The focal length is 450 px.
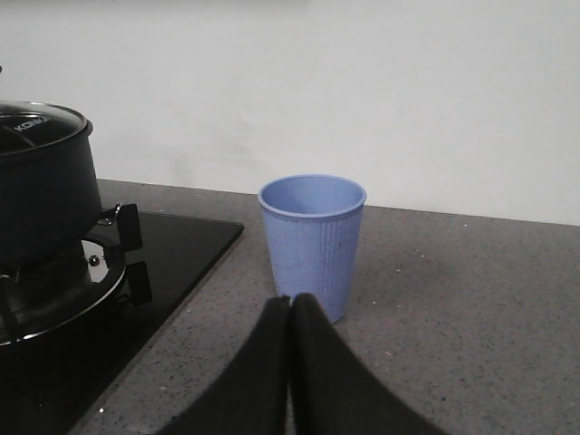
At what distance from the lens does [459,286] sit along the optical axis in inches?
16.39

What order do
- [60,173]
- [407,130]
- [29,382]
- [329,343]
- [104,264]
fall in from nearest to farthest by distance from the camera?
1. [329,343]
2. [29,382]
3. [60,173]
4. [104,264]
5. [407,130]

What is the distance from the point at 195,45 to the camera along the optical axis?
0.546 m

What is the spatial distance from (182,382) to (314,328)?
25.6cm

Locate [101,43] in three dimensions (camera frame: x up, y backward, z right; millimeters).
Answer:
(208, -574, -236)

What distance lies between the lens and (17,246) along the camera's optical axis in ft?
1.058

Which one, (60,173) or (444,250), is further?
(444,250)

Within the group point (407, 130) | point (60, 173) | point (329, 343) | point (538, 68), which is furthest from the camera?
point (407, 130)

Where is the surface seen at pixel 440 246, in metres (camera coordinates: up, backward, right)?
(-0.042, -0.487, 0.167)

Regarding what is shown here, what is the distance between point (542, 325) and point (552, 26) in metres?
0.290

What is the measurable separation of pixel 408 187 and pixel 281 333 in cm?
48.9

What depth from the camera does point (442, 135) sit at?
0.515m

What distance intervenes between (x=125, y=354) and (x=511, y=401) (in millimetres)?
269

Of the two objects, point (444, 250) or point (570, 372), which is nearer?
point (570, 372)

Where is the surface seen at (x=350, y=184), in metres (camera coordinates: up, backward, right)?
(0.018, -0.359, 0.051)

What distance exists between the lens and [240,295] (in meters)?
0.406

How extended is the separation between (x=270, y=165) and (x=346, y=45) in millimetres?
175

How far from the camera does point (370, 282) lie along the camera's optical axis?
1.392 feet

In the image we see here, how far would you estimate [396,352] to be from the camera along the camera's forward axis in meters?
0.338

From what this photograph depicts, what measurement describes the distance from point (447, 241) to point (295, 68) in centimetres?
26.3

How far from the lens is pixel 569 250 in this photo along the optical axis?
47.4cm

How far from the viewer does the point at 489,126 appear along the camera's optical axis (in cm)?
49.7

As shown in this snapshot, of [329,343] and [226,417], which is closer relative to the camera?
[226,417]
